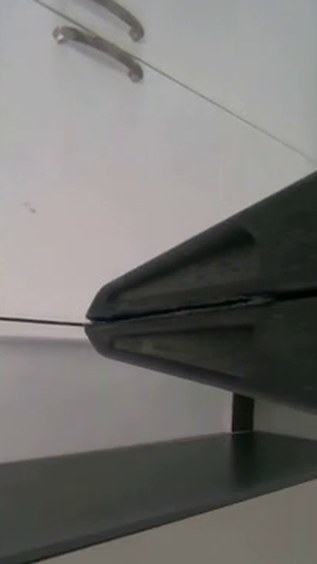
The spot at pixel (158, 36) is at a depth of 48.5cm.
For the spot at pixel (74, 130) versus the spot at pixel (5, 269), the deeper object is the spot at pixel (74, 130).
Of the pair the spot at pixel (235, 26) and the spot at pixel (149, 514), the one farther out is the spot at pixel (235, 26).
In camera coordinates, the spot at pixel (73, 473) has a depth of 57.1cm.
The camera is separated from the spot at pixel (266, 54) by 62.0cm.
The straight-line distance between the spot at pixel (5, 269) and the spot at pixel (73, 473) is 32.8cm.
